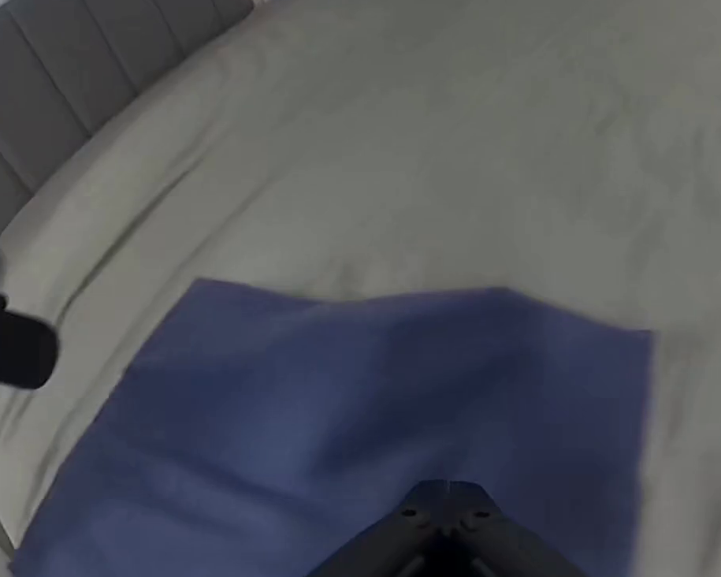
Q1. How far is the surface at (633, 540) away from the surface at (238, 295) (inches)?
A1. Best guess: 9.1 in.

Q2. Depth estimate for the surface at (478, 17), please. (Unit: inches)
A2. About 17.4 in.

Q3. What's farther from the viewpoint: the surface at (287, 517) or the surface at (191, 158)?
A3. The surface at (191, 158) is the more distant one.

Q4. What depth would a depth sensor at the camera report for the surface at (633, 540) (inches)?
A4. It's roughly 4.5 in from the lens.

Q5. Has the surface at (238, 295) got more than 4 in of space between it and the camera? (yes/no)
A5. yes

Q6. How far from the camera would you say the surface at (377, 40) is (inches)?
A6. Looks like 18.9 in.

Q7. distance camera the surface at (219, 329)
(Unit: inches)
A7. 9.7 in.

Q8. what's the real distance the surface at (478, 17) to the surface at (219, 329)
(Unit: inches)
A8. The distance is about 17.2 in.

